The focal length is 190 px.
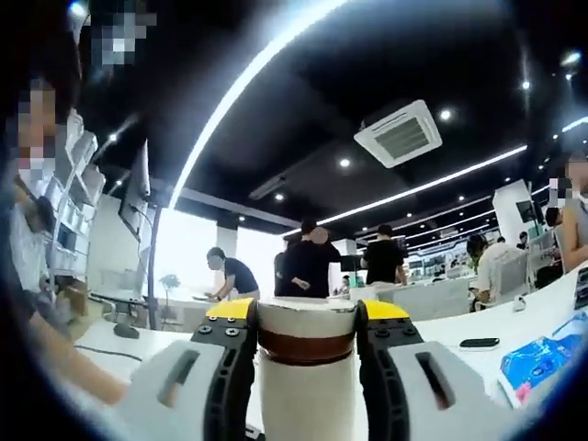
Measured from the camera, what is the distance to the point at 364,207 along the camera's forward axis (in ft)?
13.30

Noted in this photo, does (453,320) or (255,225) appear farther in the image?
(255,225)

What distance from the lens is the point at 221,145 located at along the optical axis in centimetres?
255.0

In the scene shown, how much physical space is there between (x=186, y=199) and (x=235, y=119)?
262.7cm

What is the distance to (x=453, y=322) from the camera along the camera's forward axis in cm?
48.1

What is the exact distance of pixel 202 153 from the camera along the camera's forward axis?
104.49 inches

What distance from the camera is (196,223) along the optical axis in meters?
4.08

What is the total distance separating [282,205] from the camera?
4381mm

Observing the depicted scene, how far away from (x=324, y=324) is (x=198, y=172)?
3.63 m

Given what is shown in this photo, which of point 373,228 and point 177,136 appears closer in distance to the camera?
point 177,136

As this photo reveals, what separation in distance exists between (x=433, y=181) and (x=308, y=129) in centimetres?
249.0

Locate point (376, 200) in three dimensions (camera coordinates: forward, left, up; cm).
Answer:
(402.9, -157.9, 29.7)

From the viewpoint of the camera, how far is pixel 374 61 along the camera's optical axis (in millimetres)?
1419

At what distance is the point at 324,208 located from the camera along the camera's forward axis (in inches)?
178.09

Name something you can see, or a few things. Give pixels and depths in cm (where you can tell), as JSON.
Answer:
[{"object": "brown band", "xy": [306, 349]}, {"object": "cream cup lid", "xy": [306, 315], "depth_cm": 8.4}]

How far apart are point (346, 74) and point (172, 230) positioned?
4.29m

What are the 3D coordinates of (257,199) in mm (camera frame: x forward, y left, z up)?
(4104, 993, 314)

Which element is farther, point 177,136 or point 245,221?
point 245,221
